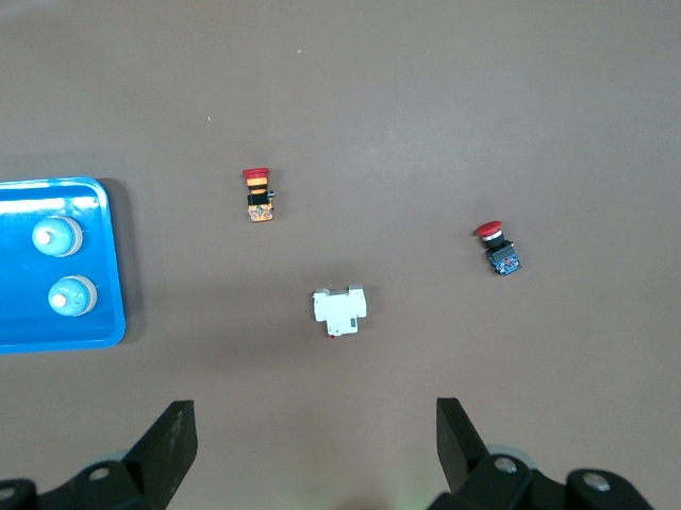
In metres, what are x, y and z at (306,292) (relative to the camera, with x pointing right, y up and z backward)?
(-0.057, -0.057, -0.649)

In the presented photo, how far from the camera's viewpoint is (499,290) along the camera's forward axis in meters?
0.641

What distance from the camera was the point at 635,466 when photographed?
67.3cm

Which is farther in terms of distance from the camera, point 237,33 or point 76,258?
point 76,258

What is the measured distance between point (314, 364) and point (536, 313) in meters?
0.361

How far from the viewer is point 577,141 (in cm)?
60.8

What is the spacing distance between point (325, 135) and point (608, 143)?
42.2cm

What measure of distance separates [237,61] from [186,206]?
9.10 inches

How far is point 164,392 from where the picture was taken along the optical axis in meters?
0.676

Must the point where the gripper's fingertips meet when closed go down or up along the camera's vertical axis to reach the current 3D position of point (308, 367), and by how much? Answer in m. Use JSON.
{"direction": "down", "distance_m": 0.119}

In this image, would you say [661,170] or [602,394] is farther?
[602,394]

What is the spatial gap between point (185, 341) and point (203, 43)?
46.1cm

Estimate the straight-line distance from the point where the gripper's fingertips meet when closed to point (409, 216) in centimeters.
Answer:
49.4

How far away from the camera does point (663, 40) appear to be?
0.587 m

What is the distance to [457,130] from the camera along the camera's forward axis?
24.05 inches

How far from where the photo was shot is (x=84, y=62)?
0.611m

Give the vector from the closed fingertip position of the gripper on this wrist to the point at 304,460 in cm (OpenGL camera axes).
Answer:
(-5.3, -28.3, -52.3)

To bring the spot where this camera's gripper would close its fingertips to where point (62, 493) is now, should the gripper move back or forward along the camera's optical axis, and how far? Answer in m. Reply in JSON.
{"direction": "back", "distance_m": 0.061}

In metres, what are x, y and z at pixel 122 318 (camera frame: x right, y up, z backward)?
(-0.338, -0.095, -0.629)

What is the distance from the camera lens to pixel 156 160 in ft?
2.058

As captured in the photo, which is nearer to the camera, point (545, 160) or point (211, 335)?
point (545, 160)

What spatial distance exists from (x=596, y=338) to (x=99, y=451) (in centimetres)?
84.1

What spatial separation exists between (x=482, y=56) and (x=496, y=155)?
0.144 metres

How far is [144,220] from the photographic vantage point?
0.640 m

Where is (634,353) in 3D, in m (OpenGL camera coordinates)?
(0.464, -0.154, -0.648)
